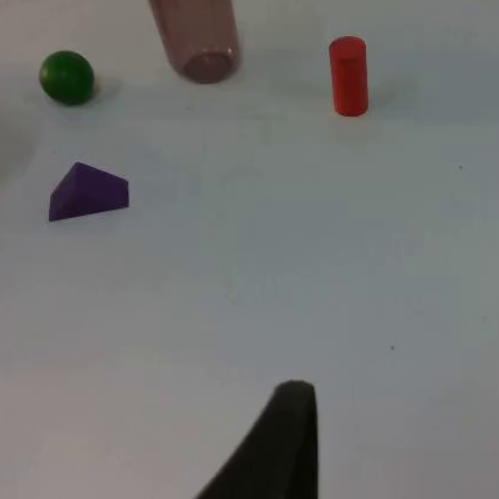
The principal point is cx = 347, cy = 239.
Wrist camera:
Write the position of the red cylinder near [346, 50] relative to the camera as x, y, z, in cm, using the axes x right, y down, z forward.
(0.0, -14.7, 55.5)
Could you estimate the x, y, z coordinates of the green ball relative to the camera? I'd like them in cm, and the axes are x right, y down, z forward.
(-23.5, -13.7, 60.0)
